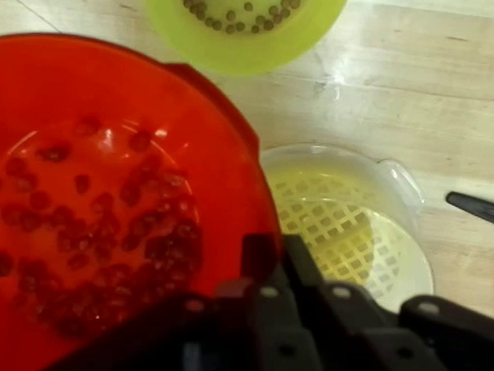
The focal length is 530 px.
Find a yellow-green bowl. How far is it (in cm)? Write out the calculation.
Location: (244, 51)
Opposite edges: (149, 14), (338, 14)
Size in the image = 338 - 149 = 189 px
Actual size: about 10.9 cm
Distance = focal length * actual size / size in the image = 530 * 10.9 / 189 = 30.6 cm
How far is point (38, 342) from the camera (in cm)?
20.6
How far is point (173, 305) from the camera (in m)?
0.119
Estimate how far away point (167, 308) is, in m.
0.119
